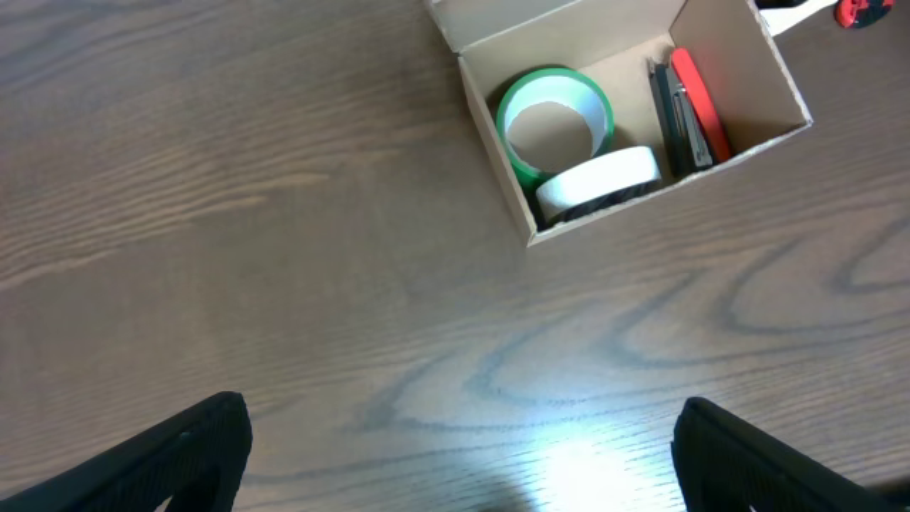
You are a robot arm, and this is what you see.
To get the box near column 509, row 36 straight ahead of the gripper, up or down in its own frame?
up
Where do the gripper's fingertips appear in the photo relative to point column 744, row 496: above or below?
above
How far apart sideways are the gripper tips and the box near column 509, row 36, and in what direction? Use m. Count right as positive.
+0.036
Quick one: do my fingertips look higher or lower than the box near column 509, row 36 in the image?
lower
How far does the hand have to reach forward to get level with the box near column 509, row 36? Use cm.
28.7
